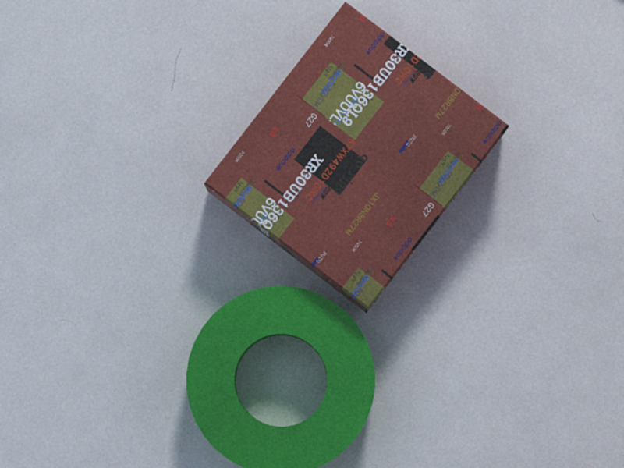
Prompt: Tell me how far into the scene the box located at column 356, row 157 sits, measured from the camera. Roughly is fine.
Response: 74 cm

Prompt: Tell me how far into the scene the point at column 373, row 273 sits, measured from the camera. Roughly is fine.
Response: 73 cm

Prompt: Tell me how far into the scene the point at column 350, row 327 sits, measured from the camera. Roughly is fine.
Response: 74 cm

